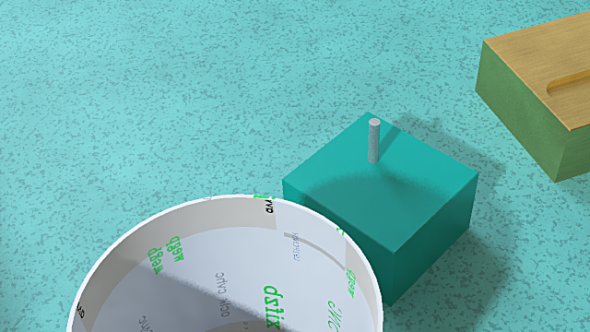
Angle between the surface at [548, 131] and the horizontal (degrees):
90
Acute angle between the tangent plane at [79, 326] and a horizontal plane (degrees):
89
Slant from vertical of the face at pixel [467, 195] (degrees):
0
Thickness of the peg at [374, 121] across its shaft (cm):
0.5
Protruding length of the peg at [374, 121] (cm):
2.4
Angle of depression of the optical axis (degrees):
46
